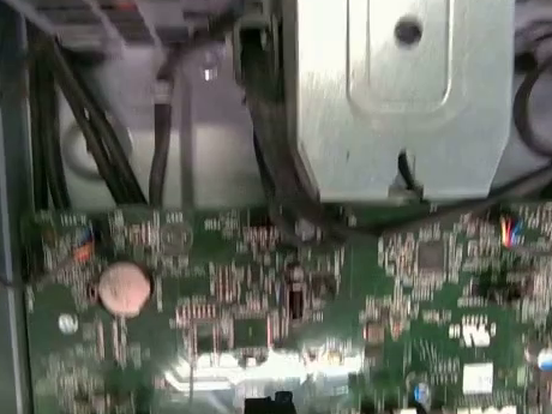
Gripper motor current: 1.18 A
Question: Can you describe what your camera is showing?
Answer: I see the inside of a computer or similar electronic device, with a circuit board across the bottom, a silvery metal bracket above it and dark cables running around.

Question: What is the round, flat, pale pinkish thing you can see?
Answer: A coin battery

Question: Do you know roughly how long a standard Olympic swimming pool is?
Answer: An Olympic swimming pool is 50 metres long.

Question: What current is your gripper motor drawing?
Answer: 1.18 A

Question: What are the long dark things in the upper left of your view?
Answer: Black cables

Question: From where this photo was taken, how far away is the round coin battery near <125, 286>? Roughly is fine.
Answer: Roughly 177 millimetres.

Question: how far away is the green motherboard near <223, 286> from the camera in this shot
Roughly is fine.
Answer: I'd estimate 188 millimetres.

